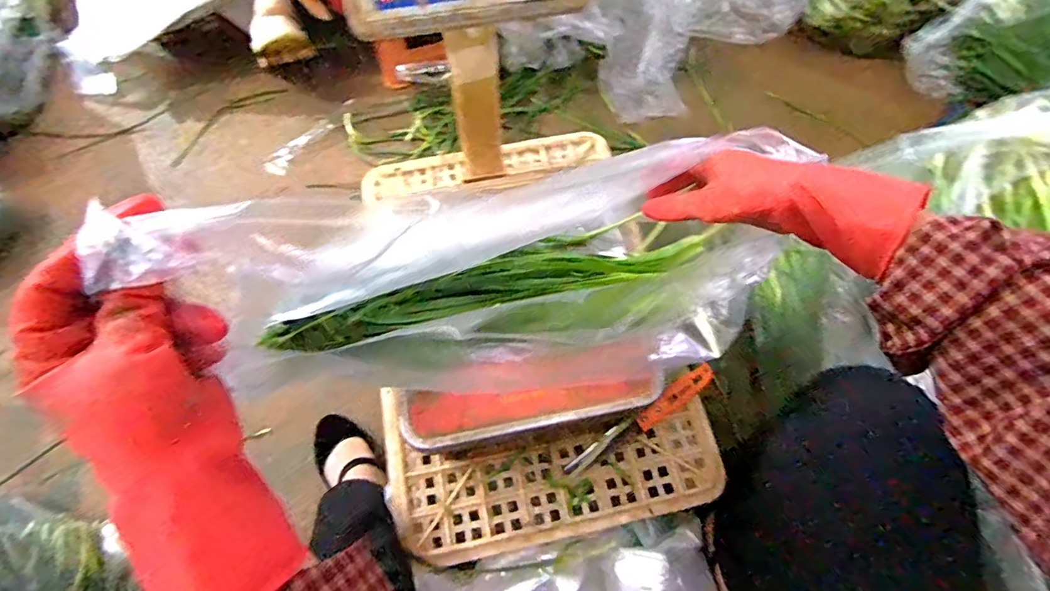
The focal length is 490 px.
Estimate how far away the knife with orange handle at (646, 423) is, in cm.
60.7
